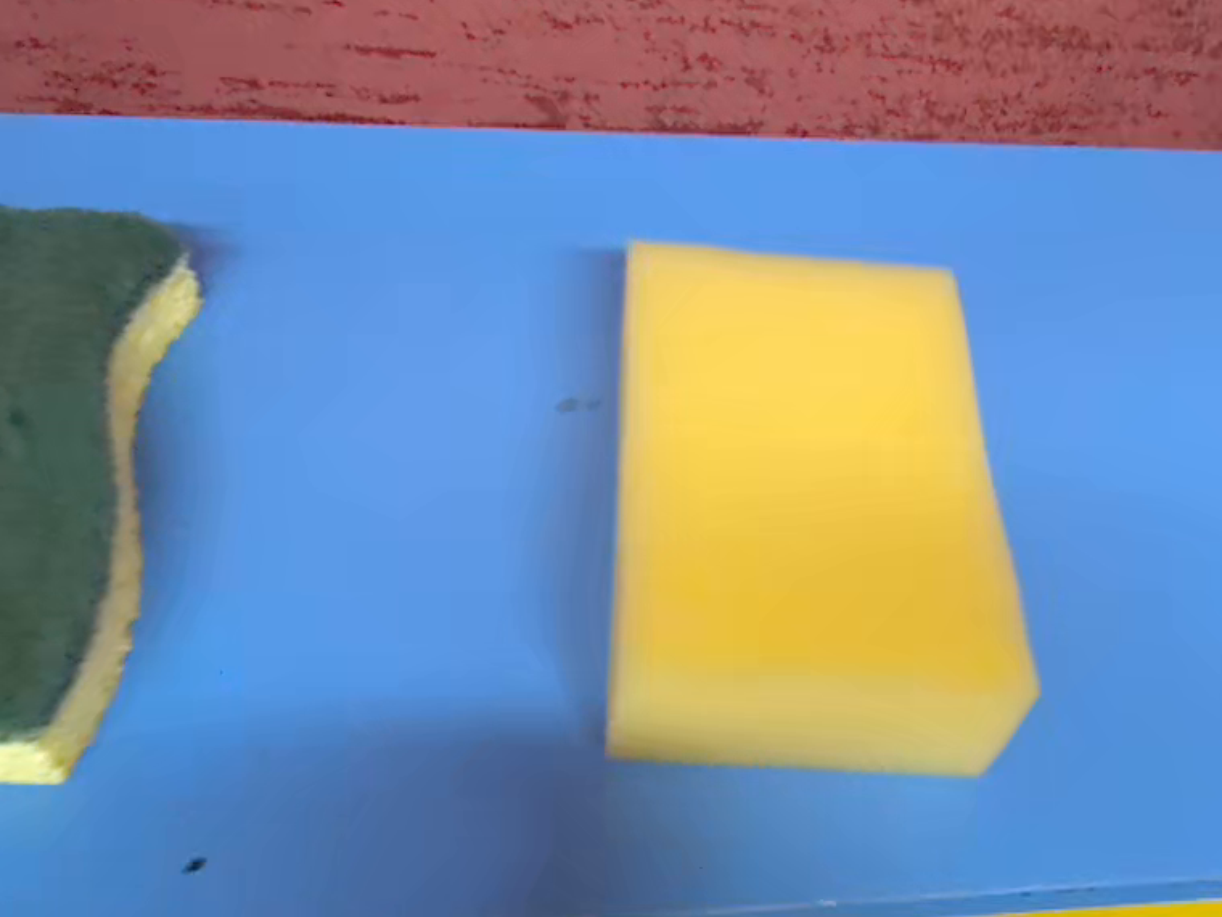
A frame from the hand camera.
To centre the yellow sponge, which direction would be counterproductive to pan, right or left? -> Left
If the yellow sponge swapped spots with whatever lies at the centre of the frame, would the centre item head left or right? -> Right
